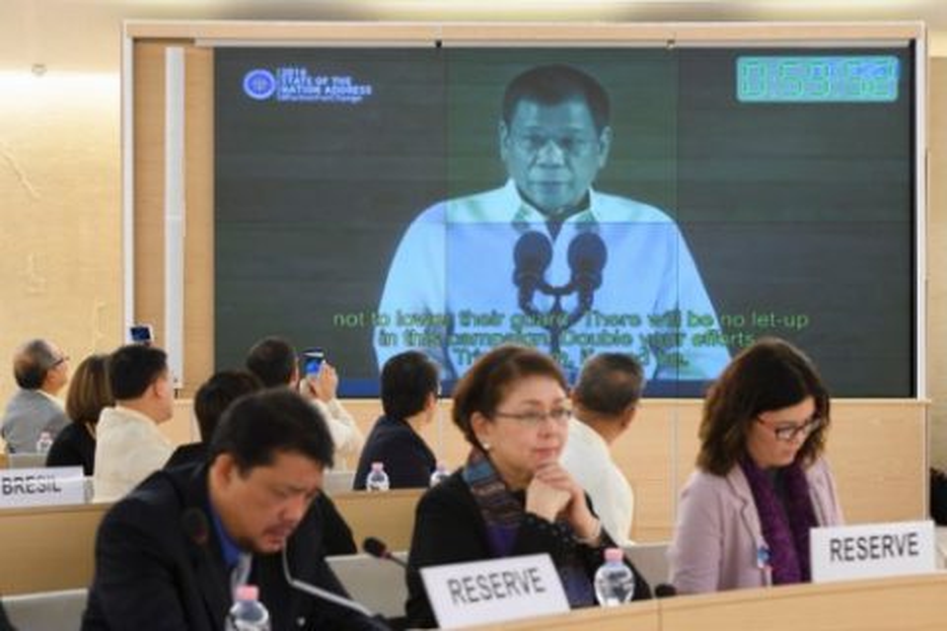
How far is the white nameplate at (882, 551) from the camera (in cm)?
630.0
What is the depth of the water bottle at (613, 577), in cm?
631.4
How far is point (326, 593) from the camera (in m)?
5.508
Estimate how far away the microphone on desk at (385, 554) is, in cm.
569.6
